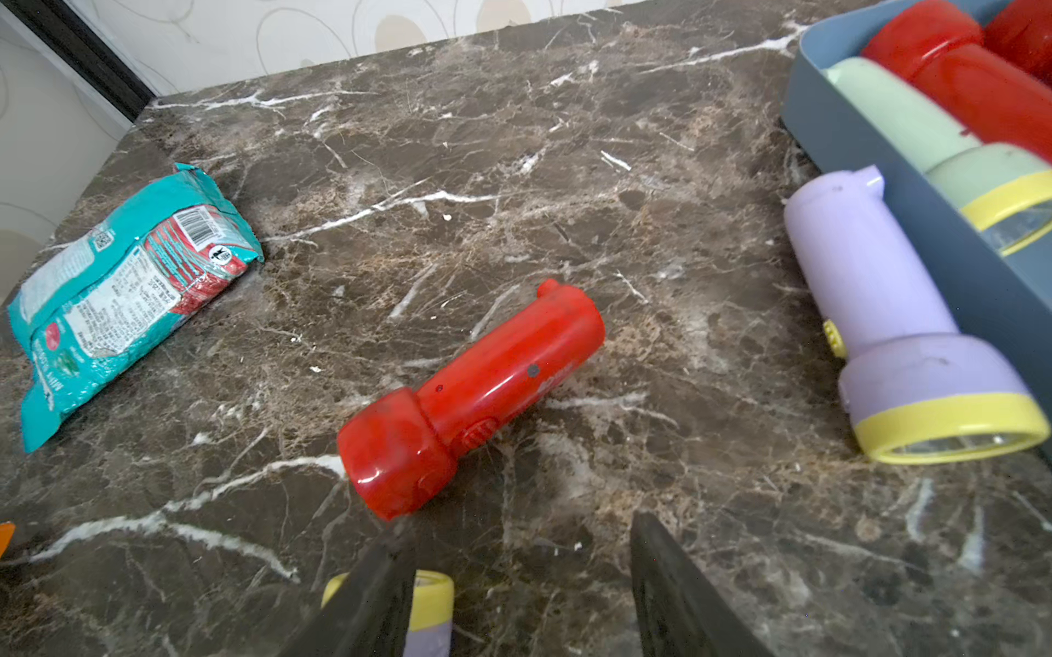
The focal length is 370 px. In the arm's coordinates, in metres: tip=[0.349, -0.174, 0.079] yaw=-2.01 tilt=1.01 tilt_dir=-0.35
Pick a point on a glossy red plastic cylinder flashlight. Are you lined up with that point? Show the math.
Glossy red plastic cylinder flashlight: at (473, 398)
Going straight down, the gripper lands at: (544, 544)
Offset right in the picture ≈ -0.025 m
Offset up in the picture ≈ 0.049 m
Picture right, in the arm's axes = (cos(yaw), sin(yaw)) = (cos(-2.01), sin(-2.01)) = (-0.425, -0.905)
Picture up, in the arm's axes = (-sin(yaw), cos(yaw)) = (0.905, -0.425)
Move = offset right * picture right + offset up * picture up = -0.025 * (-0.425, -0.905) + 0.049 * (0.905, -0.425) = (0.055, 0.002) m
Target = tip + move = (0.349, -0.174) + (0.055, 0.002) = (0.404, -0.172) m
Distance to move = sqrt(0.055^2 + 0.002^2) = 0.055 m
Lined up (within 0.02 m)? 0.055 >= 0.02, so no
